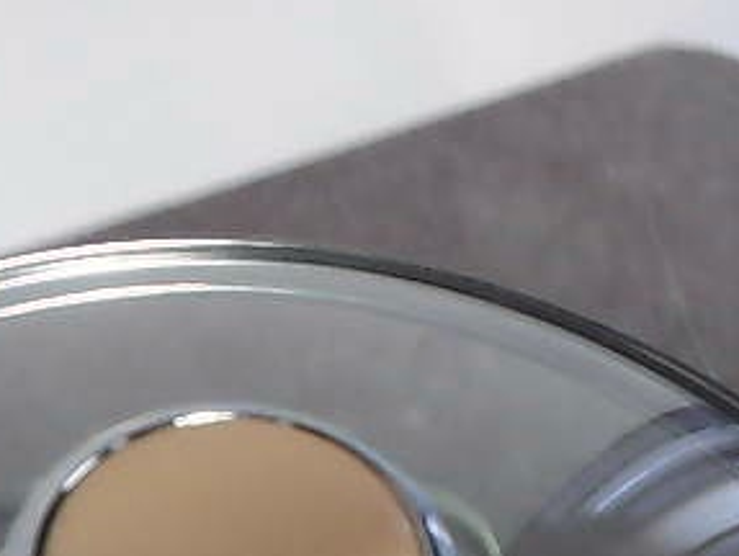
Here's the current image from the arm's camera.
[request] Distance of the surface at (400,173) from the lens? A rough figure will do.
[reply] The surface at (400,173) appears at a camera distance of 35 inches.
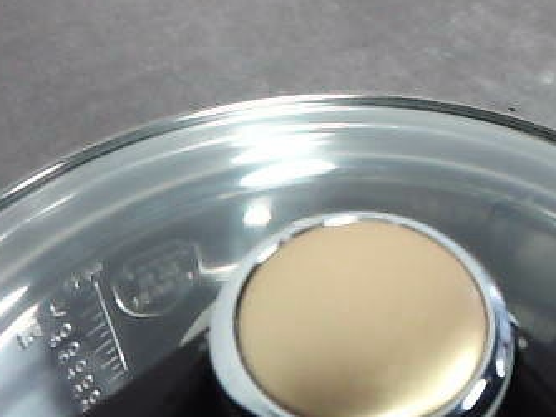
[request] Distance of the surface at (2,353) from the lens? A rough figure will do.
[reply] The surface at (2,353) appears at a camera distance of 7 inches.
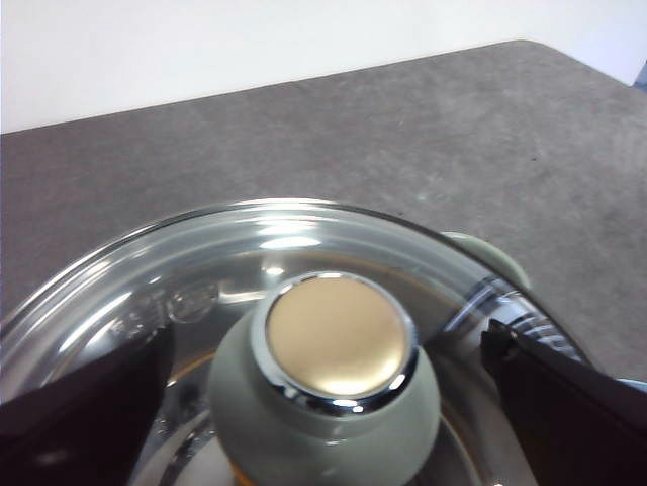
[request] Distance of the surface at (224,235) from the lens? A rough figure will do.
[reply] The surface at (224,235) appears at a camera distance of 9 inches.
